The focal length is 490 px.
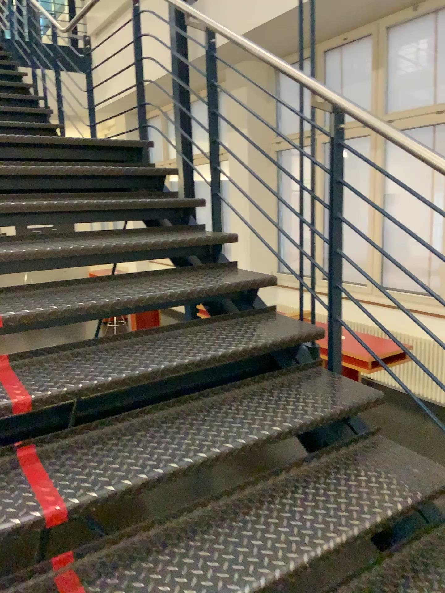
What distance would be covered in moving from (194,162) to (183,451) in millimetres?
1698

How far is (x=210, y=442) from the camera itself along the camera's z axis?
1396mm

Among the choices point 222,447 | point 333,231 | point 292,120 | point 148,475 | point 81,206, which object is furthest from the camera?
point 81,206

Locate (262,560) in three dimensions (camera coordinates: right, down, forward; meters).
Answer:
(0.10, 0.65, 1.17)

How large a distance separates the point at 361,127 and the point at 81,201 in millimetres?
1267

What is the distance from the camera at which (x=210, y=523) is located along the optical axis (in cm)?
130

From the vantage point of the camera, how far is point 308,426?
161 centimetres

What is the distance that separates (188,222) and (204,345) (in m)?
0.96

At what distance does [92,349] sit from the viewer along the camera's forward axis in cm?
165

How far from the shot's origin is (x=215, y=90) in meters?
2.49

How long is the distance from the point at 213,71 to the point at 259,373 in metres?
1.53

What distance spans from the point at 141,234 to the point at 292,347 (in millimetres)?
826

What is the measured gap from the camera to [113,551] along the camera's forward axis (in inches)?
47.4

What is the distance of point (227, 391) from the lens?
175cm

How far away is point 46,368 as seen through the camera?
5.00 feet

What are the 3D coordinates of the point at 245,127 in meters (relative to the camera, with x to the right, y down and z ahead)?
(0.11, -0.76, 2.31)

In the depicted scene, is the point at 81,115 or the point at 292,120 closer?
the point at 292,120

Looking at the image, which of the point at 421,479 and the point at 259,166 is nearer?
the point at 421,479

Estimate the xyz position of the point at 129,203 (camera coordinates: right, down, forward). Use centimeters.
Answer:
(-44, -41, 236)

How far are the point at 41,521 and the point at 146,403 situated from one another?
0.61 meters

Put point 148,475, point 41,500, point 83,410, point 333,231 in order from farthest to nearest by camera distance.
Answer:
1. point 333,231
2. point 83,410
3. point 148,475
4. point 41,500

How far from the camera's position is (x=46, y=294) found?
5.74 feet

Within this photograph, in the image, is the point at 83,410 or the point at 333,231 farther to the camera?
the point at 333,231
